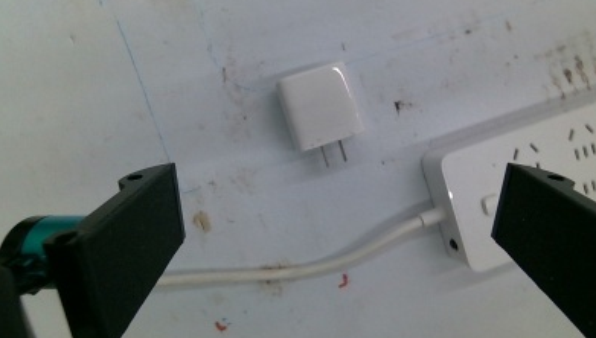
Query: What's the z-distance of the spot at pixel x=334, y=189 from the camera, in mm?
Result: ~240 mm
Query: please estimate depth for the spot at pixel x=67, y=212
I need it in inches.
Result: ~9.1 in
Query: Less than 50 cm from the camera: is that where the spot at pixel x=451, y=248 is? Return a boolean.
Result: True
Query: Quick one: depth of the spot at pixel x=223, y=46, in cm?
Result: ~23.1 cm
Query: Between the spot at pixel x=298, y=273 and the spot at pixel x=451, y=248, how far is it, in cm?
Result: ~11.3 cm
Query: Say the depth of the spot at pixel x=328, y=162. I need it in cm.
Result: ~23.9 cm
